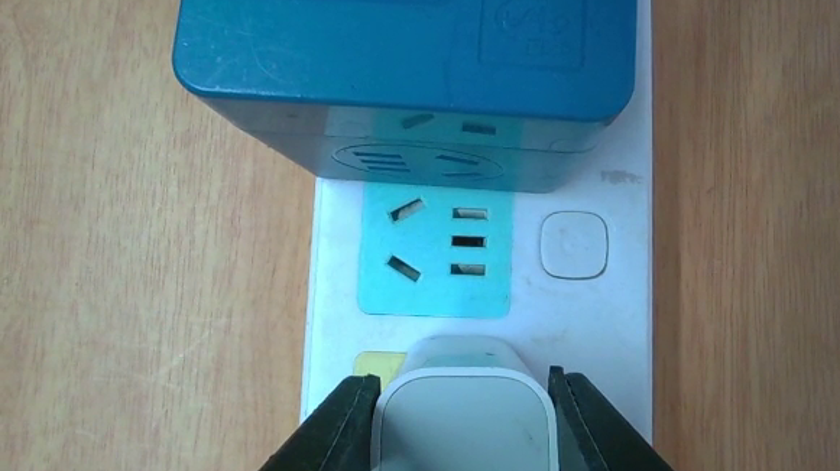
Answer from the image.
How far must the fingertips go to be at the white plug near 463,445? 1.4 centimeters
